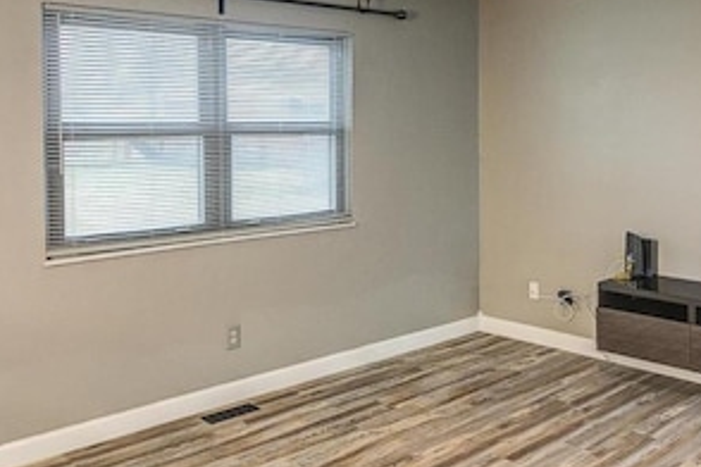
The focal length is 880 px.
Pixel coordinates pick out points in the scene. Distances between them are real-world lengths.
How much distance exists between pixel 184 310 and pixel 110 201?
659 mm

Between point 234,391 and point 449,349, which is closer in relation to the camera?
point 234,391

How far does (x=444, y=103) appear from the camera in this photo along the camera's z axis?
5832 mm

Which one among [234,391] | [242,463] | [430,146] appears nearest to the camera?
[242,463]

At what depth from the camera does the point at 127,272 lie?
445 cm

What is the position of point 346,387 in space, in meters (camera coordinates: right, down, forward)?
(-0.01, 0.88, 5.03)

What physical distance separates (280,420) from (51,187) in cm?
155

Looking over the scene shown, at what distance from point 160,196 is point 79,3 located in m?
0.96

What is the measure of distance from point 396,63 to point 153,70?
63.8 inches

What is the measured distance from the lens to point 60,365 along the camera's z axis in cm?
424

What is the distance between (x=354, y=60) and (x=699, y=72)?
1.99m

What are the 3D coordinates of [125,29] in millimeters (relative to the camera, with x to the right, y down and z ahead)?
(-1043, -953, 4425)

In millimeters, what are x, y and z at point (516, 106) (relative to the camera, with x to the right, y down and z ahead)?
(1112, -849, 5848)

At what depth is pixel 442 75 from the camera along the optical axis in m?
5.80

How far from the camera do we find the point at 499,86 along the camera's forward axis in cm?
593

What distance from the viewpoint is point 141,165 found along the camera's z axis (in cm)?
453

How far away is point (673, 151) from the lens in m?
4.97

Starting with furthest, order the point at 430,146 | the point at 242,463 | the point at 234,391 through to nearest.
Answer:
1. the point at 430,146
2. the point at 234,391
3. the point at 242,463

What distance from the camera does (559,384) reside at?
4910mm

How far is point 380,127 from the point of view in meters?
5.48

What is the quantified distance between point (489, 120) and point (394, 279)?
1325mm

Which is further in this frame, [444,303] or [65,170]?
[444,303]

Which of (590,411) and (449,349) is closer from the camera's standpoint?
(590,411)
